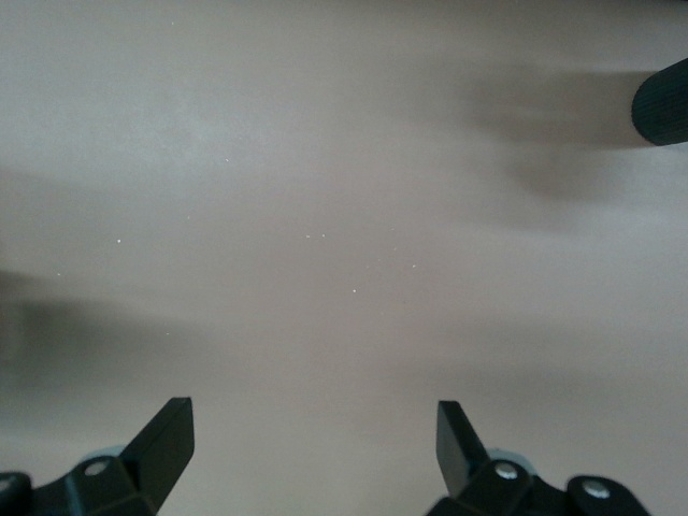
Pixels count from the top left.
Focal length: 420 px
The camera is separated from point (5, 319) by 23.6 inches.
Point (514, 401) is at a depth of 23.4 inches.
Point (41, 464) is at a depth of 24.6 inches.
